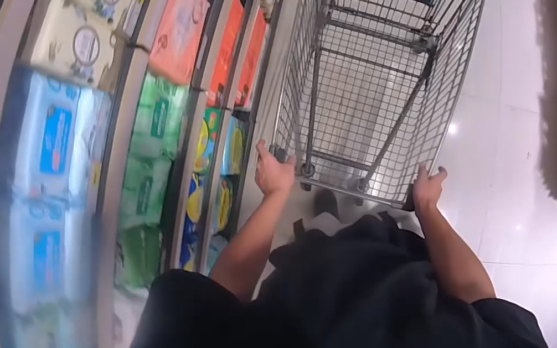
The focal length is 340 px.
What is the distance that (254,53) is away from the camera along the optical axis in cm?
125.0

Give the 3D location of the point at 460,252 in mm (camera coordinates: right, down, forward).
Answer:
(284, 133, 478)

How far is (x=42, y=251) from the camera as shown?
1.346ft

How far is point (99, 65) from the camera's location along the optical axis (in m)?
0.47

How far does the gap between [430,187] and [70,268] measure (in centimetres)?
69.0

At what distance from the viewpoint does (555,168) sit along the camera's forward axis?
1.26 m

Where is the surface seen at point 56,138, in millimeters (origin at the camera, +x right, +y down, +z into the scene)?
(-318, -40, 411)

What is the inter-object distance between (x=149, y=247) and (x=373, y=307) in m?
0.66

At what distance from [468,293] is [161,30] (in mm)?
744

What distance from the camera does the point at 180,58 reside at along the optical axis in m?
0.78

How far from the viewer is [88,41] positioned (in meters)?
0.42

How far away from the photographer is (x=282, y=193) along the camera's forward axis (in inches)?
26.30

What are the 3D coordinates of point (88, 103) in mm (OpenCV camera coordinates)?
(-300, -100, 469)

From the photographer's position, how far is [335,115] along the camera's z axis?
102.1 centimetres

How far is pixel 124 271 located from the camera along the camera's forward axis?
28.75 inches

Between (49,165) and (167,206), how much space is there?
46.3 cm

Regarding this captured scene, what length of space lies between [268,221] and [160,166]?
1.171 ft
